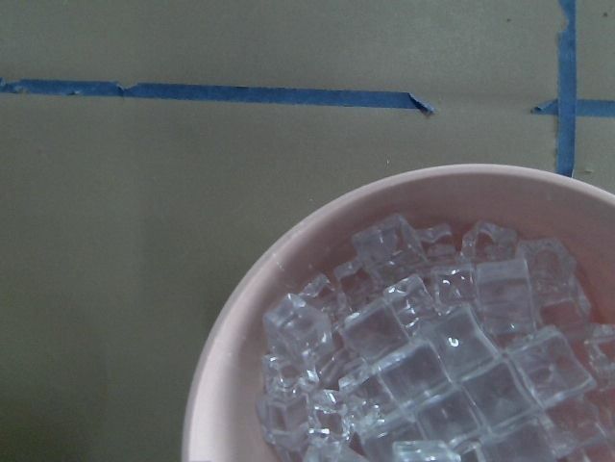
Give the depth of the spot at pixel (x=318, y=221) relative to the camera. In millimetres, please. around 159 mm
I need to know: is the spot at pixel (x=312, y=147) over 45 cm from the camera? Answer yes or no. no
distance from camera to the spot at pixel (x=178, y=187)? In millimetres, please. around 273 mm
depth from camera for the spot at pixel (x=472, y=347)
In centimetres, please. around 18.3 cm
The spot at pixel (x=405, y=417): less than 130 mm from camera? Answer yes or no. no
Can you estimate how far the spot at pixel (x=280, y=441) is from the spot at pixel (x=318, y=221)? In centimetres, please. around 11.0 cm
